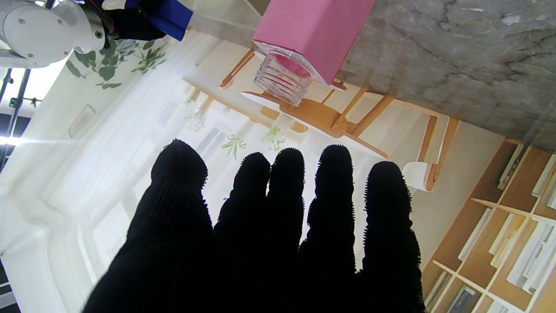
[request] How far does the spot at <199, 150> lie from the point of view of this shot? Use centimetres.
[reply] 63.9 centimetres.
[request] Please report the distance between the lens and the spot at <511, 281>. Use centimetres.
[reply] 29.9 centimetres.
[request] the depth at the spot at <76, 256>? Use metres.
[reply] 0.674 metres.
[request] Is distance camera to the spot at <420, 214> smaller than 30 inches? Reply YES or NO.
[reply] YES.
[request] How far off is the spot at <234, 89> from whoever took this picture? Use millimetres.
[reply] 684 millimetres.
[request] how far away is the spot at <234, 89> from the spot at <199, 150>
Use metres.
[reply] 0.202 metres.
